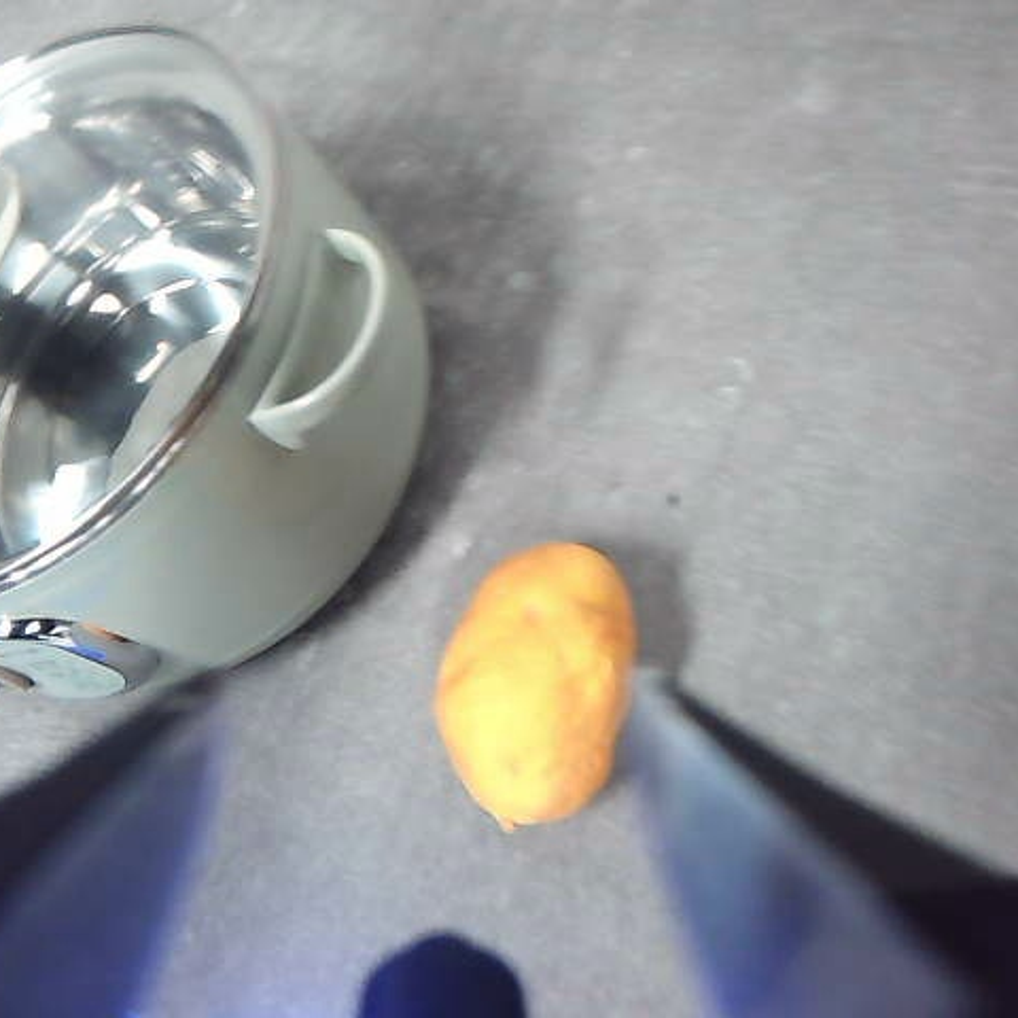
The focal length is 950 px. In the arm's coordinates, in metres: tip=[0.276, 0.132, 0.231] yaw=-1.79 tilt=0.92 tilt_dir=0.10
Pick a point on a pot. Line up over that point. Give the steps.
Pot: pixel (98, 404)
Spot straight below the gripper: (674, 877)
Error right in the picture ~ -0.247 m
Error up in the picture ~ 0.220 m
Picture right, in the arm's axes = (cos(yaw), sin(yaw)) = (cos(-1.79), sin(-1.79)) = (-0.217, -0.976)
Picture up, in the arm's axes = (-sin(yaw), cos(yaw)) = (0.976, -0.217)
Move = error right * picture right + error up * picture up = -0.247 * (-0.217, -0.976) + 0.220 * (0.976, -0.217) = (0.268, 0.193) m
New position = tip + move = (0.276, 0.132) + (0.268, 0.193) = (0.544, 0.325) m
Distance to move = sqrt(0.268**2 + 0.193**2) = 0.330 m
Already lined up (within 0.02 m)? 0.330 >= 0.02, so no
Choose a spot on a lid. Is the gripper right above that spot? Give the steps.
Lid: pixel (32, 291)
Spot straight below the gripper: (674, 877)
Error right in the picture ~ -0.253 m
Error up in the picture ~ 0.254 m
Picture right, in the arm's axes = (cos(yaw), sin(yaw)) = (cos(-1.79), sin(-1.79)) = (-0.217, -0.976)
Picture up, in the arm's axes = (-sin(yaw), cos(yaw)) = (0.976, -0.217)
Move = error right * picture right + error up * picture up = -0.253 * (-0.217, -0.976) + 0.254 * (0.976, -0.217) = (0.303, 0.192) m
New position = tip + move = (0.276, 0.132) + (0.303, 0.192) = (0.579, 0.324) m
Distance to move = sqrt(0.303**2 + 0.192**2) = 0.359 m
Lined up (within 0.02 m)? 0.359 >= 0.02, so no
